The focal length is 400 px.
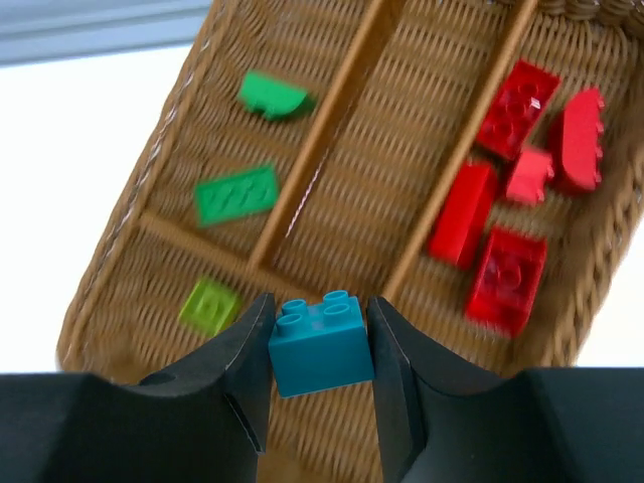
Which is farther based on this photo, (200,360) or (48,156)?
(48,156)

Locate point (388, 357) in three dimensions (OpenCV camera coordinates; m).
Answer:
(0.014, 0.027, 0.096)

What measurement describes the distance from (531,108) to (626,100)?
6.8 cm

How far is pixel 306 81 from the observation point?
0.303 m

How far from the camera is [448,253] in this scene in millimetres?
249

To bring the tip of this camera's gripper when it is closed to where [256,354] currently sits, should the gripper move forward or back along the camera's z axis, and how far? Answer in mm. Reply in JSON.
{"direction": "back", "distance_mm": 51}

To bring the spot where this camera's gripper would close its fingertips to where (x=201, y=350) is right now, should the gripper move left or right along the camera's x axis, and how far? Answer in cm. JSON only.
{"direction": "left", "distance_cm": 2.7}

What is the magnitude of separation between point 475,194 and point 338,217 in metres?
0.096

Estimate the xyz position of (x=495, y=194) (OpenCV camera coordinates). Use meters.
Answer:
(0.114, -0.036, 0.271)

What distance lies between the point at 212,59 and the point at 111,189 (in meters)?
0.140

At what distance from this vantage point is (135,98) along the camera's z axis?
331 millimetres

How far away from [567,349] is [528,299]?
0.035 metres

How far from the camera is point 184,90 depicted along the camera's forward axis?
270 millimetres

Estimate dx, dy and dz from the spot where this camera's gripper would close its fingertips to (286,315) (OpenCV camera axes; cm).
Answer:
(-1.2, 0.2, -1.1)

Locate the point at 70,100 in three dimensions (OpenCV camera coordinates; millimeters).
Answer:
(-226, -128, 342)

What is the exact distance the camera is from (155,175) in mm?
268

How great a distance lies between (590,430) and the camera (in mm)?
31

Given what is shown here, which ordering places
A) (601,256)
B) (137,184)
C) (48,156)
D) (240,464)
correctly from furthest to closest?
(48,156)
(137,184)
(601,256)
(240,464)

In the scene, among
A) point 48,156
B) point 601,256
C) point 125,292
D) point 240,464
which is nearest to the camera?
point 240,464

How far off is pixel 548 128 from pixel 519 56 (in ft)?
0.181

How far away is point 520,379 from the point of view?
40 mm

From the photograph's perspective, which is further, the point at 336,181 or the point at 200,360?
the point at 336,181

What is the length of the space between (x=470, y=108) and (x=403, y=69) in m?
0.066

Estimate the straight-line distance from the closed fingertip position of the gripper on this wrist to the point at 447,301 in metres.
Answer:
0.150

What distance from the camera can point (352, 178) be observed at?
0.961ft

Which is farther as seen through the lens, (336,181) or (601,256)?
(336,181)

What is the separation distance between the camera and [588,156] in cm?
24.4
